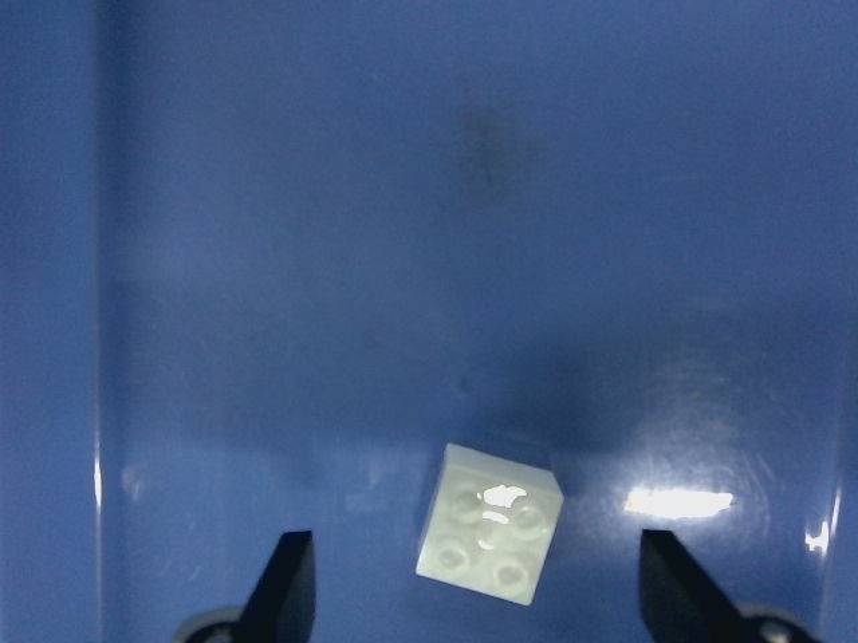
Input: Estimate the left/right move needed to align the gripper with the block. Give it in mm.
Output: right by 5
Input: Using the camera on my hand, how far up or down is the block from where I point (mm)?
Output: up by 8
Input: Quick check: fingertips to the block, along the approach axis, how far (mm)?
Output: 7
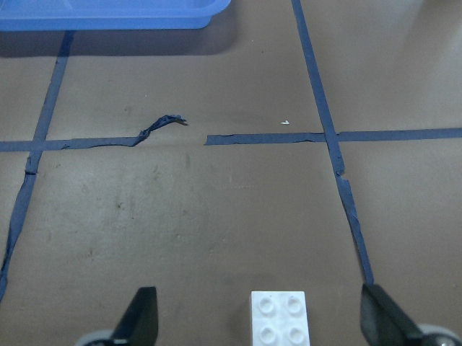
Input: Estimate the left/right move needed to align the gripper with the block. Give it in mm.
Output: right by 14
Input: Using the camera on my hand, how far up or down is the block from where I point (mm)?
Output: down by 24
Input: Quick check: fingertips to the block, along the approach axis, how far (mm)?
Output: 24
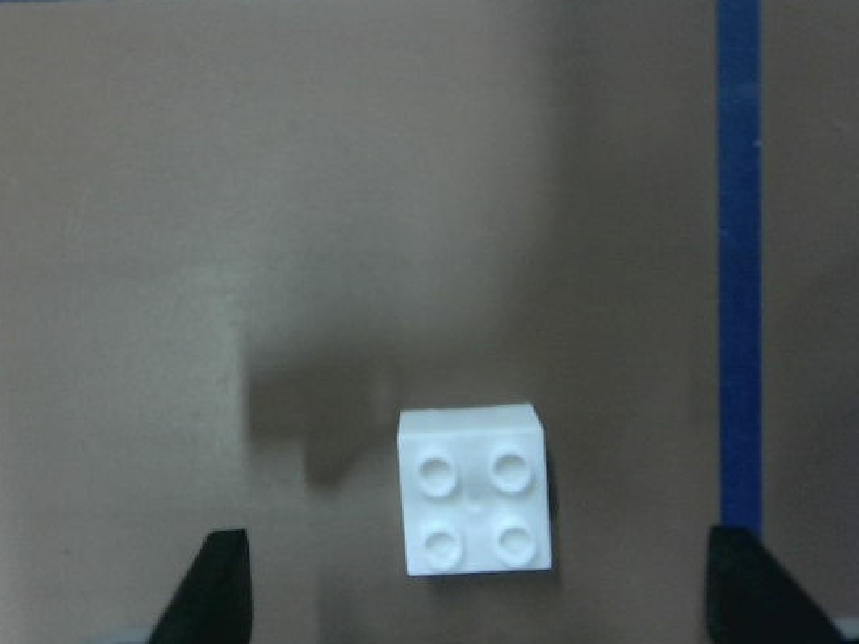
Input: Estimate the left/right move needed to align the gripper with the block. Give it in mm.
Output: left by 2
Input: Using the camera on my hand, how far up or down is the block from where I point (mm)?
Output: up by 17
